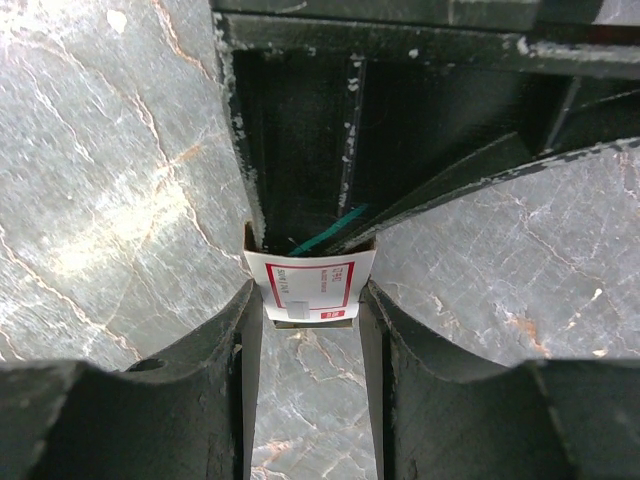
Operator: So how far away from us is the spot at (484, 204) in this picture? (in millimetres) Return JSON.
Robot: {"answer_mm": 202}
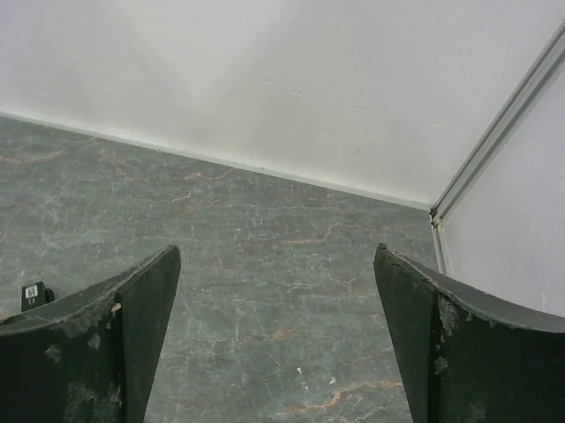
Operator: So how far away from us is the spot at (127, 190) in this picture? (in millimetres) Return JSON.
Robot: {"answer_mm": 643}
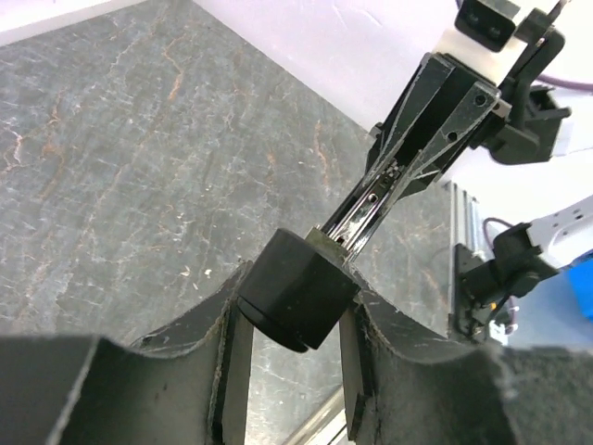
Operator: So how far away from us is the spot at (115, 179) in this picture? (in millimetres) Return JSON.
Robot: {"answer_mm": 406}
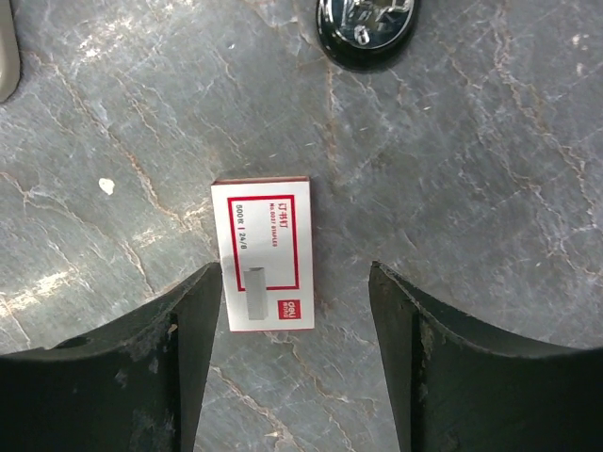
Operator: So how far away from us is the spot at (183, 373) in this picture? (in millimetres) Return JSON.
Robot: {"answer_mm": 101}
